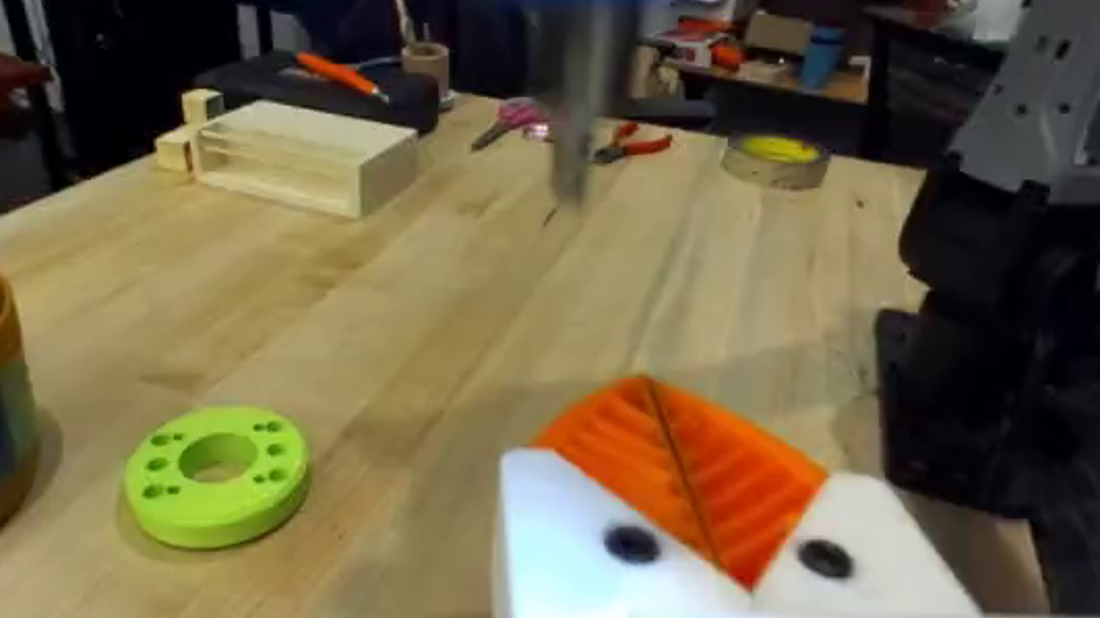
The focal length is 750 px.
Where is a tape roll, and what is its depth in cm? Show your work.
Pixel: (776, 162)
Edges: (726, 149), (823, 173)
Span in pixels = √((823 − 726)² + (173 − 149)²) = 100 px
True span ≈ 10.1 cm
Distance = focal length × true span ÷ span in pixels = 750 × 10.1 ÷ 100 = 75.8 cm
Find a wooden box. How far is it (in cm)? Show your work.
Pixel: (313, 160)
Edges: (197, 137), (412, 179)
Span in pixels = √((412 − 197)² + (179 − 137)²) = 219 px
True span ≈ 20.7 cm
Distance = focal length × true span ÷ span in pixels = 750 × 20.7 ÷ 219 = 70.9 cm
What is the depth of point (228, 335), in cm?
50.5
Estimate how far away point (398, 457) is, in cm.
41.4
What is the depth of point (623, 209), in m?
0.720
